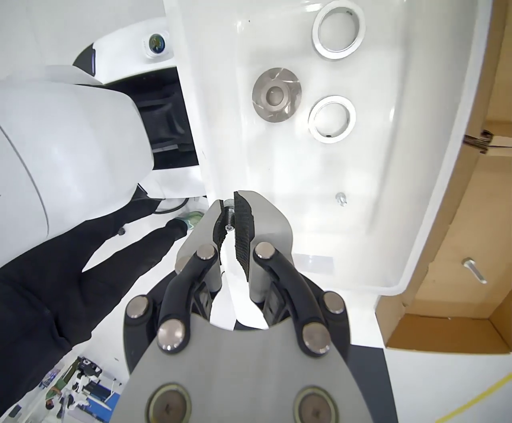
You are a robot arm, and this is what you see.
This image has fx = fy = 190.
**Find a white tray. Give the pixel, then the depth in centimetres.**
<380, 160>, 22.1 cm

**What's the minimum gripper opening that fits around the finned metal disc?**
5.5 cm

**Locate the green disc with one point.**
I can't answer that: there isn't a green disc in the photo.

